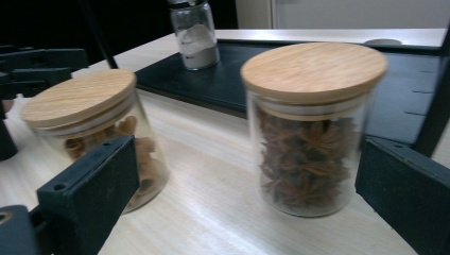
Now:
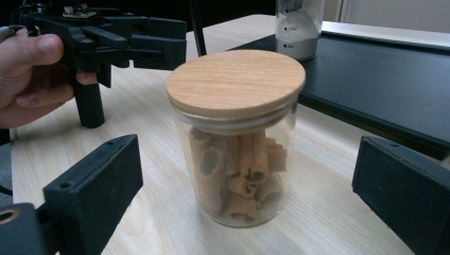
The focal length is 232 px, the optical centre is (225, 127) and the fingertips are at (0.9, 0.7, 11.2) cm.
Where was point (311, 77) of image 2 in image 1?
[211, 81]
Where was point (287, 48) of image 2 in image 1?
[189, 59]
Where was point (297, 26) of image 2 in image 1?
[196, 38]
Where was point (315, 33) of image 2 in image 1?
[212, 43]
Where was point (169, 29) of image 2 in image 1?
[68, 57]
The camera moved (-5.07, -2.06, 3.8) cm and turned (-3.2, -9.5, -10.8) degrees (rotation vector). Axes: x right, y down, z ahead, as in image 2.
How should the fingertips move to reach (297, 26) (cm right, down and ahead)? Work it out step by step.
Match in image 1: (196, 38)
Lens distortion: small
Corrected for the turn = (196, 38) rotated by (3.2, 9.5, 10.8) degrees = (253, 23)
Disparity in x = 253 − 297 = -44 px
Pixels from centre = 253 − 225 = 28 px
Depth = (focal length × move right − pixels from centre × move ahead) / disparity = (232 × (-5.07) − 28 × 3.8) / (-44) = (-1176.24 − 106.4) / (-44) = -1282.64 / (-44) = 29.2 cm
Right of the camera ≈ 9.2 cm
Down from the camera ≈ -13.0 cm
From the fingertips = (right, down, depth) − fingertips = (9.2, -13.0, 29.2) − (0.9, 0.7, 11.2) = (8.3, -13.7, 18.0) cm
Would closing now pinch that exact spot? no
